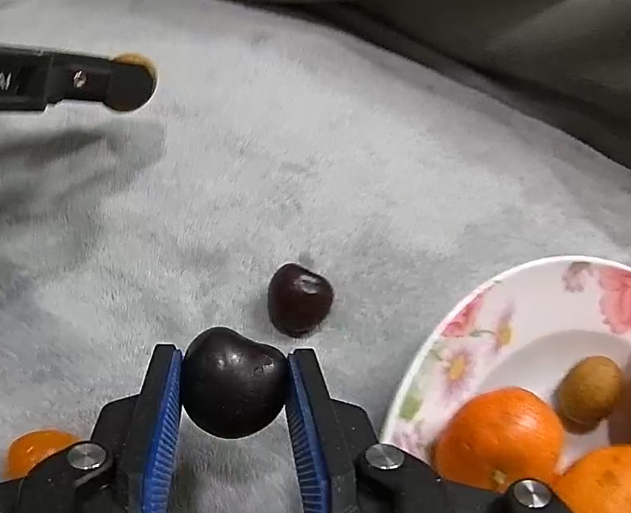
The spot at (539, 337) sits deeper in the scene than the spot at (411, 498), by ten centimetres.
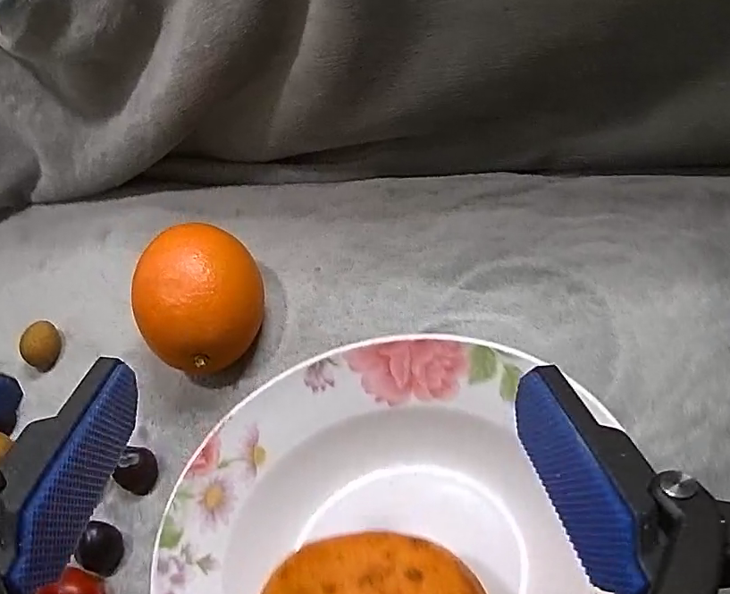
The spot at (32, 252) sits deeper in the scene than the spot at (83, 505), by twenty-nine centimetres.
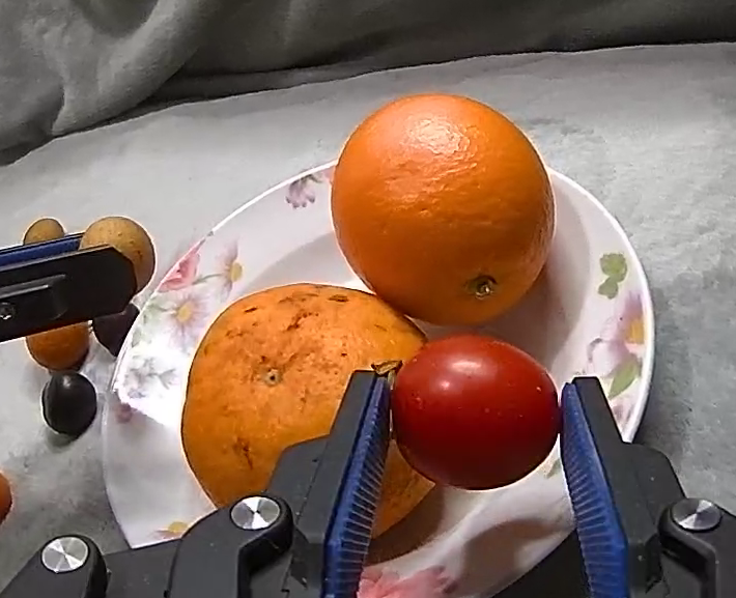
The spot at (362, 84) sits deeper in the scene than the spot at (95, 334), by seven centimetres.
